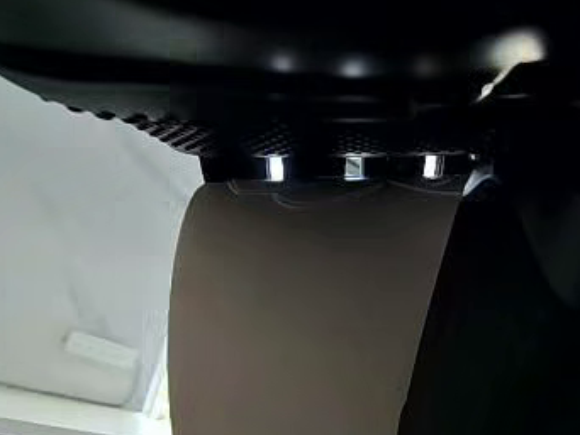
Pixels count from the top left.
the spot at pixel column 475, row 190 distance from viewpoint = 6.9cm
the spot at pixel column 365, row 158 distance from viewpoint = 8.6cm
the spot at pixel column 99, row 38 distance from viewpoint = 5.8cm
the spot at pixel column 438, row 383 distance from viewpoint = 7.3cm
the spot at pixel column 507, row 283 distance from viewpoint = 6.2cm
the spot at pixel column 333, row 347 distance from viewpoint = 8.7cm
